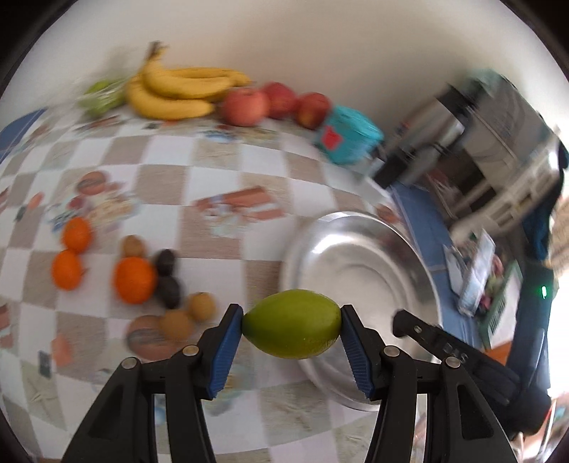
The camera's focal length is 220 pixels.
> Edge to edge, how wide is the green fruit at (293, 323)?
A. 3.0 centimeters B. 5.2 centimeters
B
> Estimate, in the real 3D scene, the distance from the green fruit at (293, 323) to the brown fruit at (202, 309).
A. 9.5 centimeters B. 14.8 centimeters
A
